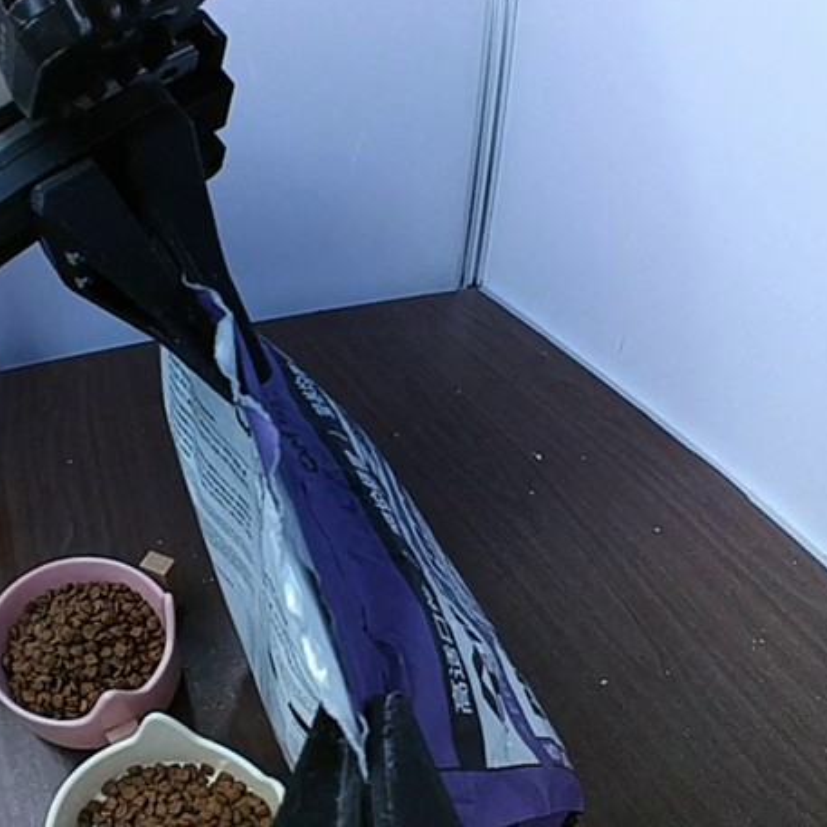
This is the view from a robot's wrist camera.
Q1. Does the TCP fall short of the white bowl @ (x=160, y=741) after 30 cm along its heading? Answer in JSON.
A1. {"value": false}

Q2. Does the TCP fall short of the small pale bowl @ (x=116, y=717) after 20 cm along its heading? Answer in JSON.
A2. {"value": false}

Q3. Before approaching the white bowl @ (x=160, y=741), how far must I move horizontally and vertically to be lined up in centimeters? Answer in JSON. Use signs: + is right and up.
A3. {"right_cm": -10.8, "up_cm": -20.0}

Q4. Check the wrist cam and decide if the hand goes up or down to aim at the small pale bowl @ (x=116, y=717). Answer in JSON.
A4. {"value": "down"}

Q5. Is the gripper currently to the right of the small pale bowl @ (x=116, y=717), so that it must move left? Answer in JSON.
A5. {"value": true}

